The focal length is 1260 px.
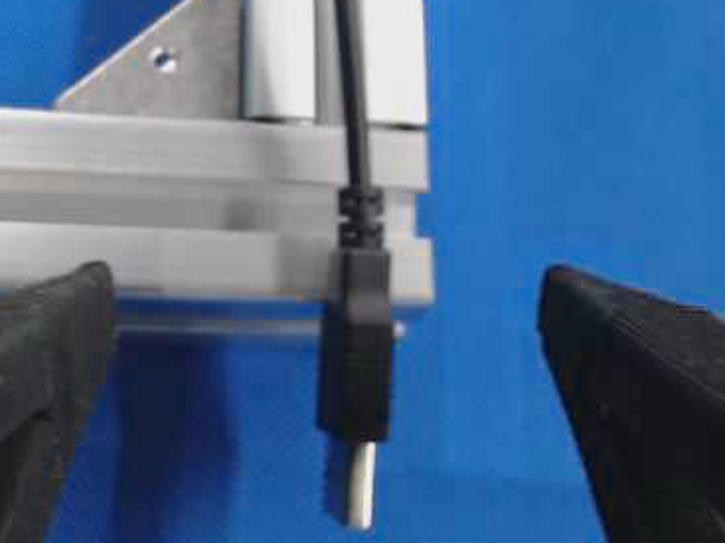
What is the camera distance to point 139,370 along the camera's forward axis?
194 millimetres

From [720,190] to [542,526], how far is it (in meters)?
0.07

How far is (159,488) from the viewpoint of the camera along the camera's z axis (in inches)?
7.44

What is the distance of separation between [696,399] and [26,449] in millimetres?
68

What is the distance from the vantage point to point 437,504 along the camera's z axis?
0.653 ft

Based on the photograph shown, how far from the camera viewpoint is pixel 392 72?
188mm

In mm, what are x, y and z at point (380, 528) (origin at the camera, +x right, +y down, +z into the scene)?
(3, 40, 195)

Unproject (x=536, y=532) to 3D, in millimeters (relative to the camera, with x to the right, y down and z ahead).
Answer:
(27, 41, 201)

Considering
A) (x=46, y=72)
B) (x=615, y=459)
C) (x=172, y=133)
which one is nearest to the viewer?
(x=615, y=459)

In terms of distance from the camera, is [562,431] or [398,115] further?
[562,431]

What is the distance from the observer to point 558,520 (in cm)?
20.3

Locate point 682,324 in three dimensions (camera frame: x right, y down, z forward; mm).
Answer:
(31, 5, 124)

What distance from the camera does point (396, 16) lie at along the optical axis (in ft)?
0.63

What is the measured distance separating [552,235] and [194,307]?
71 millimetres

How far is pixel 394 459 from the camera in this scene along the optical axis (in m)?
0.20

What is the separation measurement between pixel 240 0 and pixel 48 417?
0.289 ft

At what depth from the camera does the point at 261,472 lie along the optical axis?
19.4cm

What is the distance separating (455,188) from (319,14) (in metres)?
0.04

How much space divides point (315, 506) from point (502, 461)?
3.2 cm

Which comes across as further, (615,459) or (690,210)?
(690,210)

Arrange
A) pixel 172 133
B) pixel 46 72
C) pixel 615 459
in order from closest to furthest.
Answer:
pixel 615 459
pixel 172 133
pixel 46 72

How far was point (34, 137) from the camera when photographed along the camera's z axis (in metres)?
0.18

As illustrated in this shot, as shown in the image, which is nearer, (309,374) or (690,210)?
(309,374)
